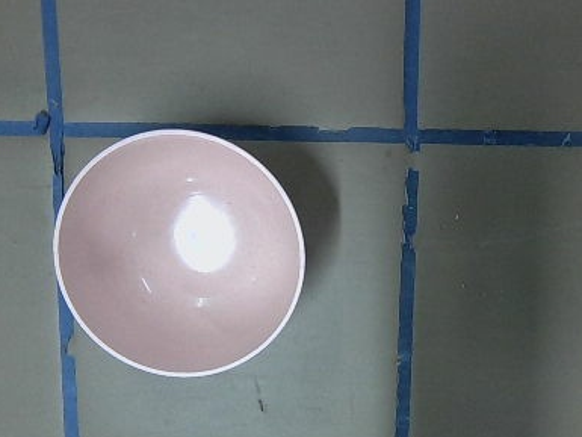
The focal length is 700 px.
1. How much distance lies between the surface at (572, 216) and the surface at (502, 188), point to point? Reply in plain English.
Roughly 2.0in.
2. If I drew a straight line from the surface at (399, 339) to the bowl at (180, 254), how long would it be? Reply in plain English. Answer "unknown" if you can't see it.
The distance is about 6.4in.
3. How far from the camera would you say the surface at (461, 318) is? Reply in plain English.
Estimated at 18.8in.
